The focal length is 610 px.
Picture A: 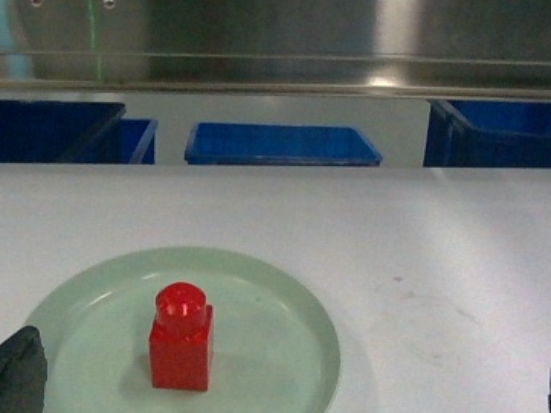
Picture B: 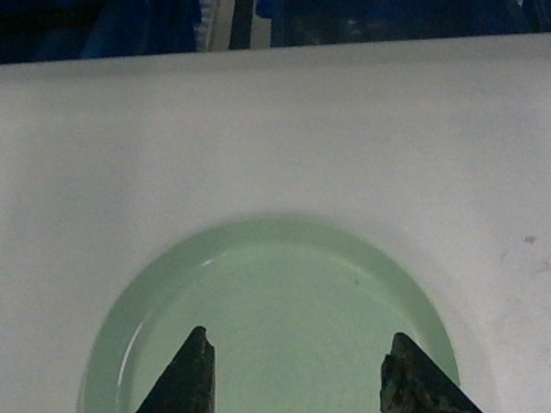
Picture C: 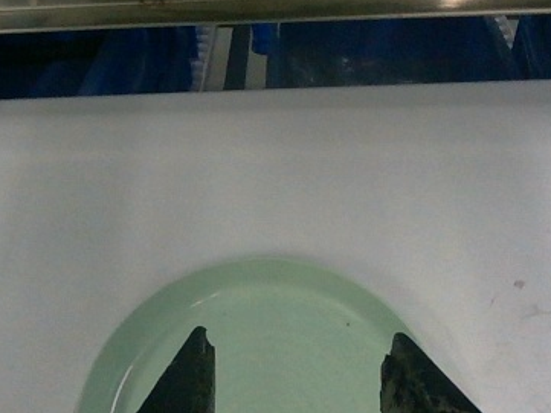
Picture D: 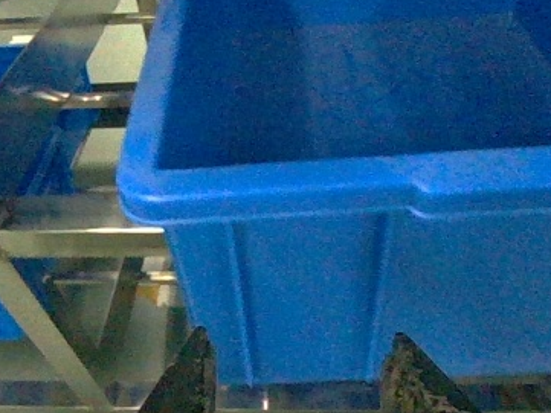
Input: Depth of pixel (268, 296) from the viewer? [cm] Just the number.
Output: 28.8
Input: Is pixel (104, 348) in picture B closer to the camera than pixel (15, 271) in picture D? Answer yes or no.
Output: Yes.
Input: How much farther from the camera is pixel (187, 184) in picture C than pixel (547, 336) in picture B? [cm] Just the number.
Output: 9.2
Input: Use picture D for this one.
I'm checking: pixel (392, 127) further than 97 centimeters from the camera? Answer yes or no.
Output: No.
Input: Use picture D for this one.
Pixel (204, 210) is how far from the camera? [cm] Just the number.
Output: 23.6
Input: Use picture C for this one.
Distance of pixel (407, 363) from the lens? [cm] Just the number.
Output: 8.8
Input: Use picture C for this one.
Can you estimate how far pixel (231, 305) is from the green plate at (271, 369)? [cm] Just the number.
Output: 4.5
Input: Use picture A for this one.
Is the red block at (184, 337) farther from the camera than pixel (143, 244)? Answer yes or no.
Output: No.
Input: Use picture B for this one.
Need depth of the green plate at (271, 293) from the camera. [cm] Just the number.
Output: 34.0
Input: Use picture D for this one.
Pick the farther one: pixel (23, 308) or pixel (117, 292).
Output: pixel (117, 292)
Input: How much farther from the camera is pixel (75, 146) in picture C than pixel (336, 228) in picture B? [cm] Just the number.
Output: 9.9
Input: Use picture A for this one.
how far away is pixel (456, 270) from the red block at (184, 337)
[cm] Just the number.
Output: 22.9
